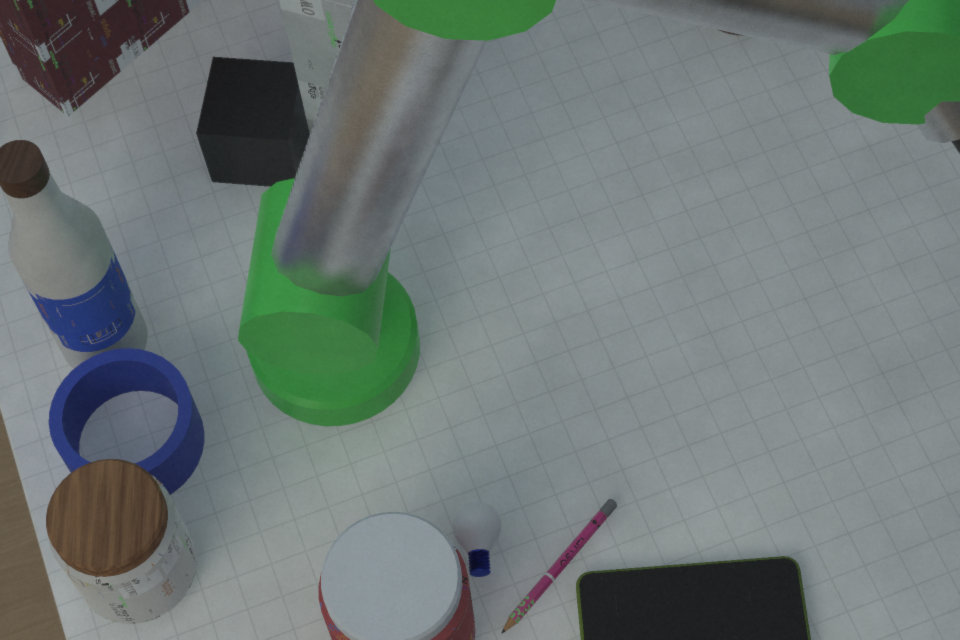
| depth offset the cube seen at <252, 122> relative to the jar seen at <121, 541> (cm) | 17 |
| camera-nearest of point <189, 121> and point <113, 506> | point <113, 506> |
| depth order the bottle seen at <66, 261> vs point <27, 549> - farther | point <27, 549> |
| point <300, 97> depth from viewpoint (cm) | 133 |
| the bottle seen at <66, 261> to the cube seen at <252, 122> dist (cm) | 20 |
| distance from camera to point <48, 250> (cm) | 115 |
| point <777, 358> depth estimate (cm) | 127 |
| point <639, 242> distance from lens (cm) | 132 |
